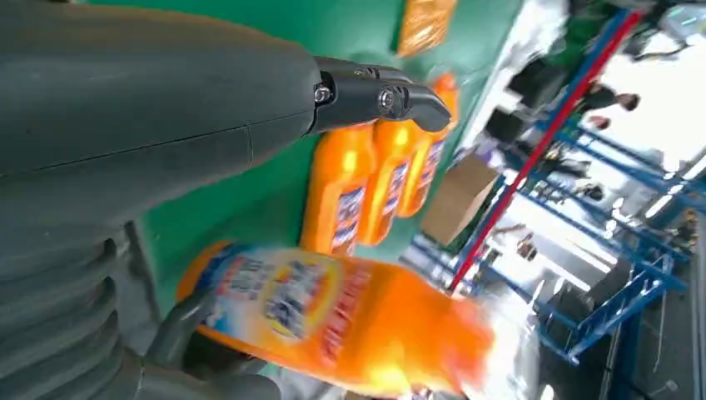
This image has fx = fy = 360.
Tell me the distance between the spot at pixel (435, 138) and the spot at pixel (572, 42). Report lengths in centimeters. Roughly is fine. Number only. 180
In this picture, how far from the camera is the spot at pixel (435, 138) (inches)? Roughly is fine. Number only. 23
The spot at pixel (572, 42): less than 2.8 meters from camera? Yes
